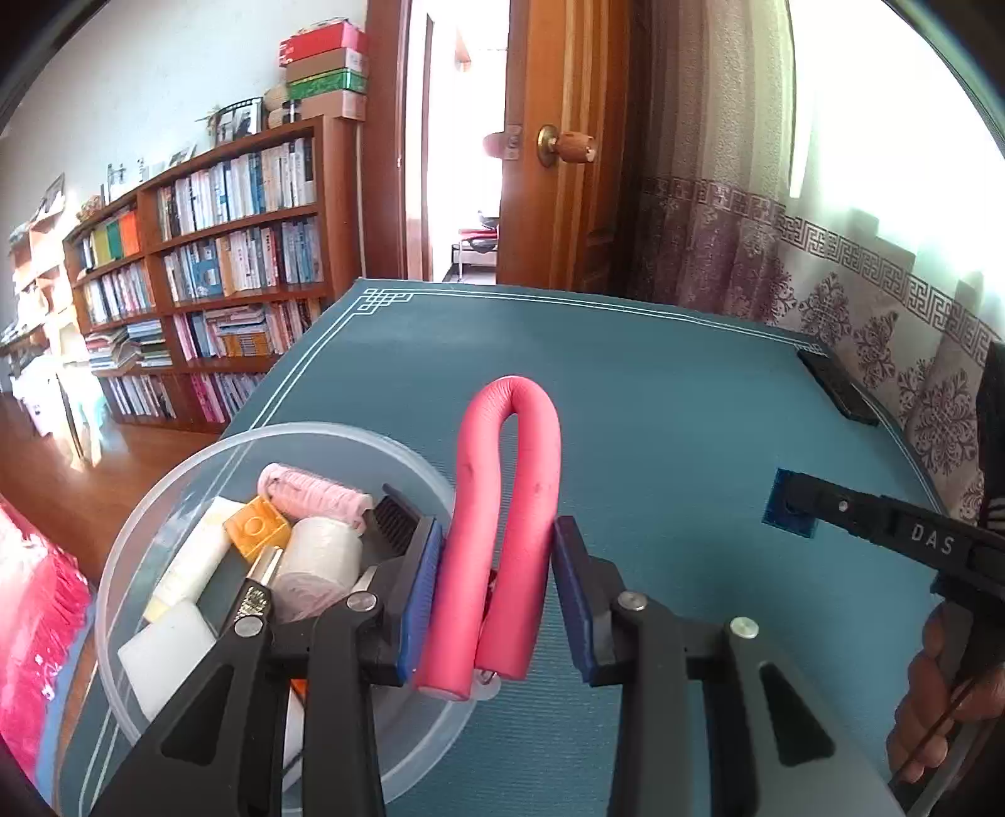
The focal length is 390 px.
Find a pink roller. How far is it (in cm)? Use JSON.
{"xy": [455, 648], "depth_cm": 9.1}
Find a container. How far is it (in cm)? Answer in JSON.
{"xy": [416, 727], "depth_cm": 11.2}
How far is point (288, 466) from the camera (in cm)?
20.7
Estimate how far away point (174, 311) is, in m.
1.021
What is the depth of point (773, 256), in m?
0.471
